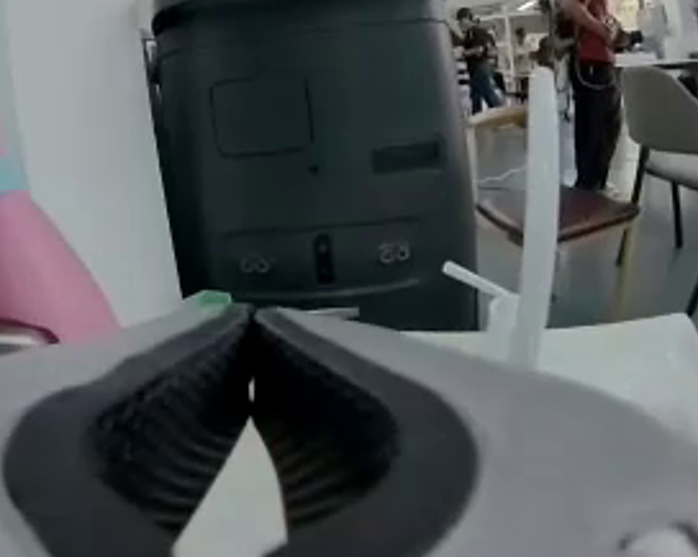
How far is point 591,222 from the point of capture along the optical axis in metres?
1.047

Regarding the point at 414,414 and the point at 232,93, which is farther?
the point at 232,93

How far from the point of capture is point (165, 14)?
0.448 m

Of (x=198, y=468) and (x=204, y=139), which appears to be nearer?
(x=198, y=468)

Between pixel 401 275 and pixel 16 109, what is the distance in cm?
61.9

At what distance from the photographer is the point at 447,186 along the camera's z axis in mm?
656

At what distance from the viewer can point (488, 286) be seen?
42.6cm

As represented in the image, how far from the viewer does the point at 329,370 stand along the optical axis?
0.087m

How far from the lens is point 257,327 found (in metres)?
0.108

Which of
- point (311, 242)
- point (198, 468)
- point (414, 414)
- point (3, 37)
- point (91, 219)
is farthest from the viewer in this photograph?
point (311, 242)

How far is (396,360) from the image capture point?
0.089 meters

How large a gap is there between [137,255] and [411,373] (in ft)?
1.756

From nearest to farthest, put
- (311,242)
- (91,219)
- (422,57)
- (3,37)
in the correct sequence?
(3,37), (91,219), (422,57), (311,242)

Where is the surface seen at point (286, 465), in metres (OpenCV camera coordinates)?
(-0.015, 0.053, 0.114)

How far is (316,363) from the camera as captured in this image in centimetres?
9.0

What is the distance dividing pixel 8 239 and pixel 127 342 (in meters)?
0.095

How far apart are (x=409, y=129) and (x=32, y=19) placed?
55.4 cm

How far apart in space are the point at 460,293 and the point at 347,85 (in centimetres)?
42.7

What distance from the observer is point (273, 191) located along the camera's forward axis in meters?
0.612

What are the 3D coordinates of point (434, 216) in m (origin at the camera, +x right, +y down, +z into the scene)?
(0.145, -0.097, 0.670)

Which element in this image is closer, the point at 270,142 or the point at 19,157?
the point at 19,157

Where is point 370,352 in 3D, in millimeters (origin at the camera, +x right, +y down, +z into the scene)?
(5, 16, 91)

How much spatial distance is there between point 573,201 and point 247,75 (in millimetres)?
1127
